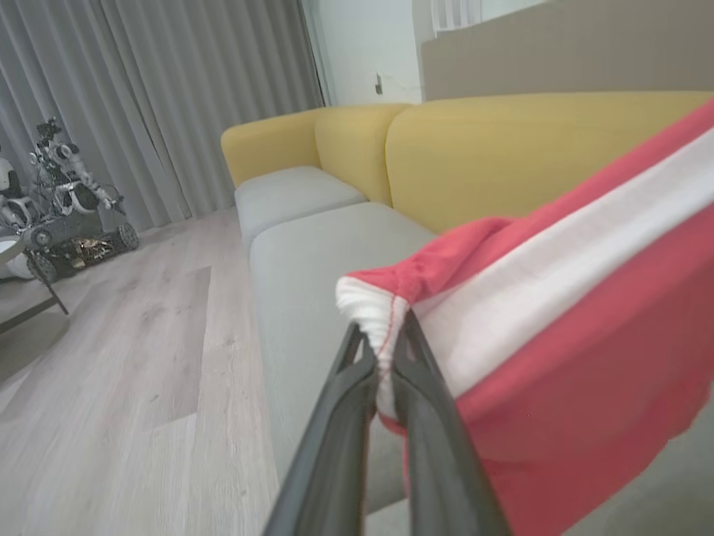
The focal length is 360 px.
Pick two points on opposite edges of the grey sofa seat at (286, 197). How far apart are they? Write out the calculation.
Real span ~ 54.0 cm
Edge pixels: (238, 218), (335, 178)
Span in the image = sqrt((335 - 238)**2 + (218 - 178)**2) = 105 px
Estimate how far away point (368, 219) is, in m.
1.247
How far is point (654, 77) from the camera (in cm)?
73.6
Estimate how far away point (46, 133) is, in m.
2.422
